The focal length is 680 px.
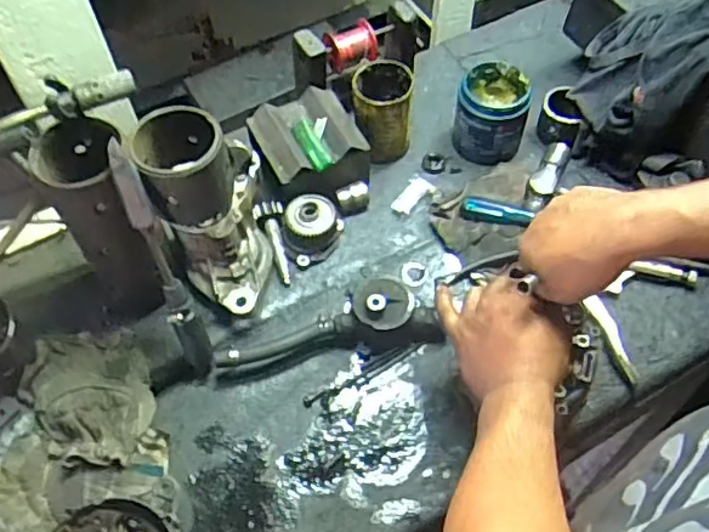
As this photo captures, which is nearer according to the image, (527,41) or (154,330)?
(154,330)

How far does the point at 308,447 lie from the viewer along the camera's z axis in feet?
2.40

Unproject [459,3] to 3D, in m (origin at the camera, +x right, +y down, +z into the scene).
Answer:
(0.184, -0.459, 1.186)

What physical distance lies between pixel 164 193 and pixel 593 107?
545mm

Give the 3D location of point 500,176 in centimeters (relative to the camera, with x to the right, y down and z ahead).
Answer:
(19.2, -11.7, 89.2)

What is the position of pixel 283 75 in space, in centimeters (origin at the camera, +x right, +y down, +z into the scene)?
(-13.0, -34.9, 124.6)

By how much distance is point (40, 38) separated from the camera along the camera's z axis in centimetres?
83.2

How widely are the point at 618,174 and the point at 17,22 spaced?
76.6 centimetres

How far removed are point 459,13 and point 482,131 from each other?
442 millimetres

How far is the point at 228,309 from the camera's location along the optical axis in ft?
2.55

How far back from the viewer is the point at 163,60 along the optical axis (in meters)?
1.60

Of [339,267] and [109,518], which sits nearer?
[109,518]

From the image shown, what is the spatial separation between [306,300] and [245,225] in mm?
116

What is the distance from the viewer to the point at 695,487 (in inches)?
14.25

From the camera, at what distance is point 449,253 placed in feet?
2.73

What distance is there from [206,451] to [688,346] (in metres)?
0.55

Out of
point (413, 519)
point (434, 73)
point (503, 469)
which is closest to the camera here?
point (503, 469)

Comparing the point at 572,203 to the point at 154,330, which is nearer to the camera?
the point at 572,203

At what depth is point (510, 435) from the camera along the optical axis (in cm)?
52.6

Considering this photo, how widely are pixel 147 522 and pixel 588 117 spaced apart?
2.279 ft

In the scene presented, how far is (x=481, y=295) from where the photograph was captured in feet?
2.12

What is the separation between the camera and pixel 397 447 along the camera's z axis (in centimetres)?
72.7

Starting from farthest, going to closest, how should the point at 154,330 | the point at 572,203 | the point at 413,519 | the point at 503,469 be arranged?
the point at 154,330 → the point at 413,519 → the point at 572,203 → the point at 503,469
